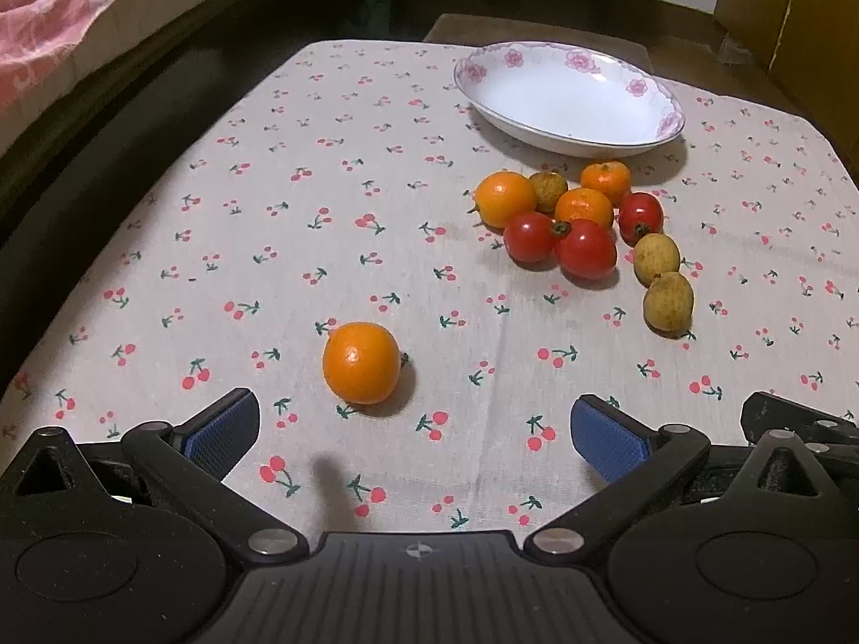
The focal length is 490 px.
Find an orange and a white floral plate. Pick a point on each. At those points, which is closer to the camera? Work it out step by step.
Orange: at (360, 357), depth: about 18.9 cm
White floral plate: at (558, 97), depth: about 38.0 cm
Depths: 18.9 < 38.0
Answer: orange
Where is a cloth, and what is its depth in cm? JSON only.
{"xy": [317, 211], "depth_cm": 28.7}
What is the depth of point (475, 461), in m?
0.190
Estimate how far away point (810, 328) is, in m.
0.228
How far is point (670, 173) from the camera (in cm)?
32.4
